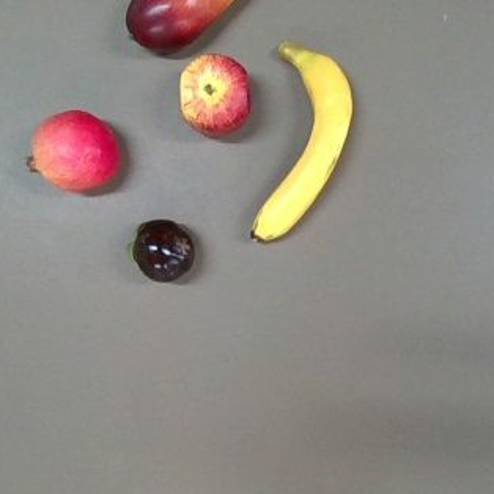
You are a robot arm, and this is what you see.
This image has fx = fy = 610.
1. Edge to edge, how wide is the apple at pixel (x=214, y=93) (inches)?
Just about 2.5 in.
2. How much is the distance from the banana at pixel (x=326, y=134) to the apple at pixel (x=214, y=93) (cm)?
The distance is about 11.0 cm.
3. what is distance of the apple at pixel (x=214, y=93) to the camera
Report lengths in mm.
Maybe 545 mm.
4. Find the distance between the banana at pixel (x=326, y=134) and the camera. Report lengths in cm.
56.9 cm from the camera.
